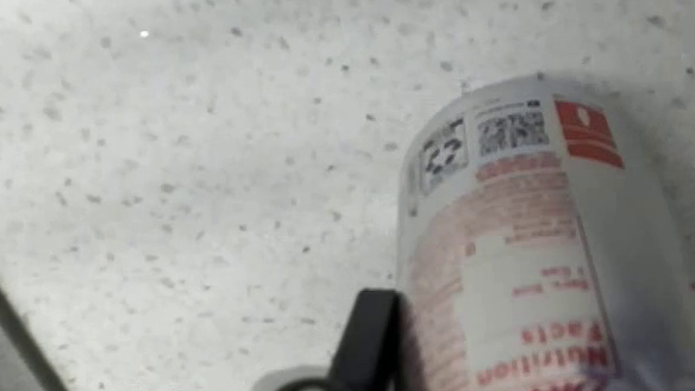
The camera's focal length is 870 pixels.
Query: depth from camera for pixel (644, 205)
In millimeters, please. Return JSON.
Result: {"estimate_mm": 157}
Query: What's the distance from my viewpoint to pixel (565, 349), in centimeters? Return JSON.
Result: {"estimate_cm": 12.6}
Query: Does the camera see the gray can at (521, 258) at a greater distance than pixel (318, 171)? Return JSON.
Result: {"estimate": false}
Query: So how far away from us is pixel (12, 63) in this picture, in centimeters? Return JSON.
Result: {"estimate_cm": 19.7}
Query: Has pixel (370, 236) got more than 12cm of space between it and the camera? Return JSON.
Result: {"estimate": true}
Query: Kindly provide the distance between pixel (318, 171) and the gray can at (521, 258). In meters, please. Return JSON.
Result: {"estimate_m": 0.075}
